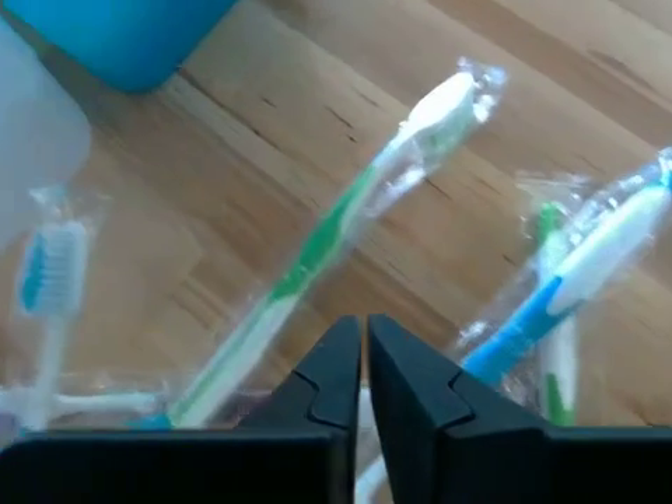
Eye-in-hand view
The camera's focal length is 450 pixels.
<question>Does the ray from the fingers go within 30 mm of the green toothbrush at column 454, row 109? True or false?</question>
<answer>false</answer>
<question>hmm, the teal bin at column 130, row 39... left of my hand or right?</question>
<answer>left</answer>
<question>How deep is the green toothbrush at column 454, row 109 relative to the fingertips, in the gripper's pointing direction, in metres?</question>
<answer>0.089</answer>
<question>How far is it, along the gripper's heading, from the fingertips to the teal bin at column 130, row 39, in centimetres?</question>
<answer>8.0</answer>
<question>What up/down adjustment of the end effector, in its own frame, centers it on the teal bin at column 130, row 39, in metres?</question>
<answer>up by 0.070</answer>
